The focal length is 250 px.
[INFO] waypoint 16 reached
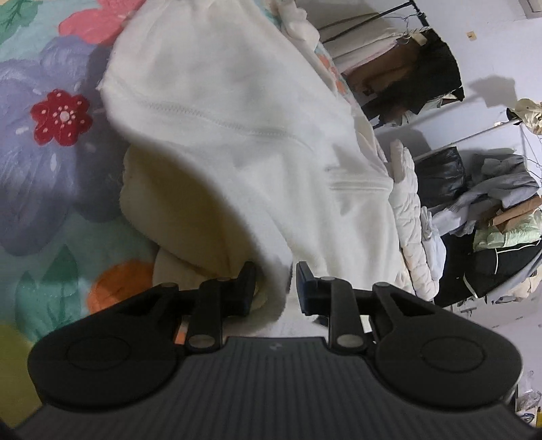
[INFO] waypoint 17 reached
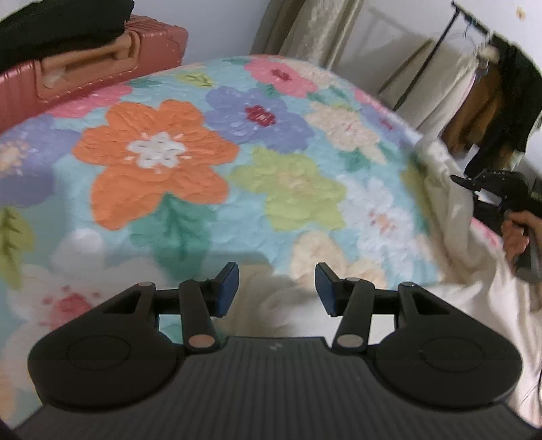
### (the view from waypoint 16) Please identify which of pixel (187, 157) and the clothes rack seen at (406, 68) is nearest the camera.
Pretty sure it's pixel (187, 157).

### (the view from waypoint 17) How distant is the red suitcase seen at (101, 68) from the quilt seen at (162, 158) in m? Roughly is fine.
My estimate is 0.24 m.

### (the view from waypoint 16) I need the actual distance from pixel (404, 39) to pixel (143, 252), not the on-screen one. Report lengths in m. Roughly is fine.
Approximately 1.37 m.

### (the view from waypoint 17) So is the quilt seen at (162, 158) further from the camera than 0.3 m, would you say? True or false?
false

